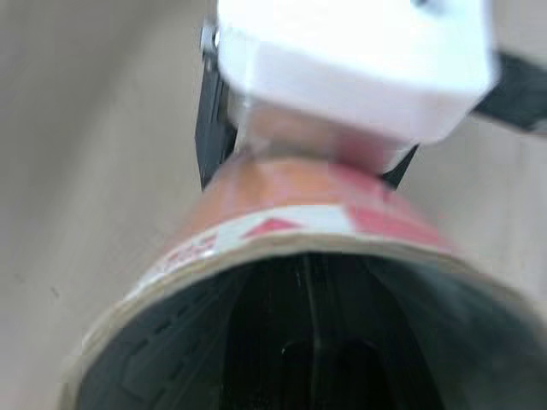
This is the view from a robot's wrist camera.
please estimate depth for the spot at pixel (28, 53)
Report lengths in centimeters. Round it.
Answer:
18 centimeters
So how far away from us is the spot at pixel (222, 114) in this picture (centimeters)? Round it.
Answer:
12 centimeters
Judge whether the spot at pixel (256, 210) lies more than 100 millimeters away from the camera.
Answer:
no
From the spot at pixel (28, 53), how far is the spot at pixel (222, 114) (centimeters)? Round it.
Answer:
14 centimeters
